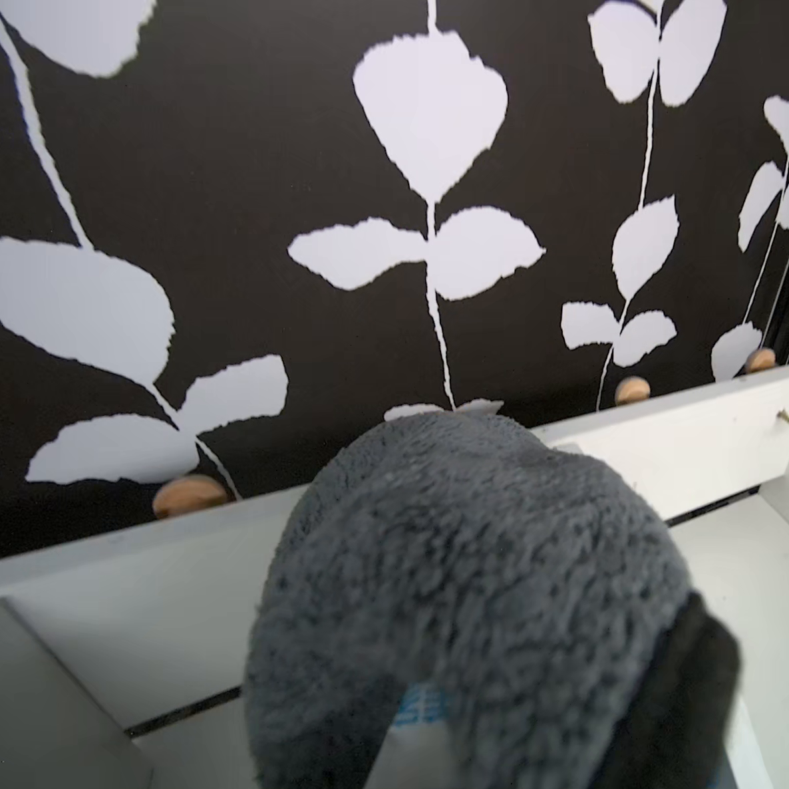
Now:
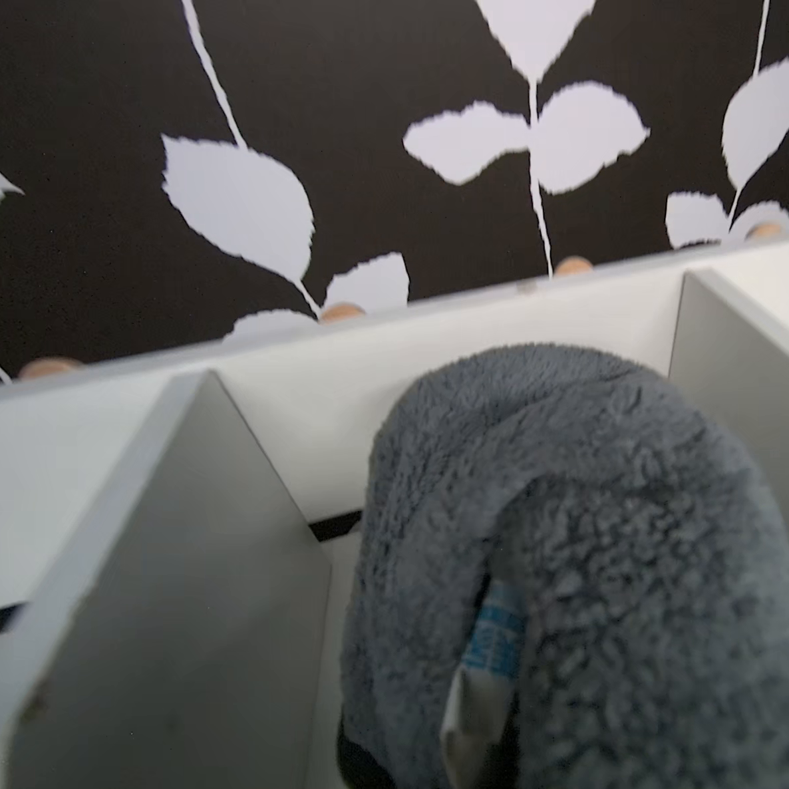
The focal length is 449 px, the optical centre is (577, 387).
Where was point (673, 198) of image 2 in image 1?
[568, 306]
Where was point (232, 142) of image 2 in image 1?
[74, 243]
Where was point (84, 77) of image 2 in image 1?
out of view
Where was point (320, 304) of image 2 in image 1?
[176, 407]
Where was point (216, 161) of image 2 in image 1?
[49, 262]
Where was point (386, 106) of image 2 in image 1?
[269, 216]
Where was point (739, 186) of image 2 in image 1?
[628, 297]
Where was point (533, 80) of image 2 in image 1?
[432, 201]
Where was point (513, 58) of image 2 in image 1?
[410, 181]
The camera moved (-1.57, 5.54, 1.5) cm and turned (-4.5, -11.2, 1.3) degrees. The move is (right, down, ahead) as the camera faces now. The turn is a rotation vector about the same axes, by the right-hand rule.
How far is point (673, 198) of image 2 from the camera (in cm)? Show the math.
Match in image 1: (568, 306)
Lens distortion: small, but non-square pixels can throw off triangulation
Estimated depth ≈ 43.0 cm
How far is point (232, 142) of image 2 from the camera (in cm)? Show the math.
Match in image 1: (74, 243)
Lens distortion: small, but non-square pixels can throw off triangulation
Estimated depth ≈ 29.4 cm
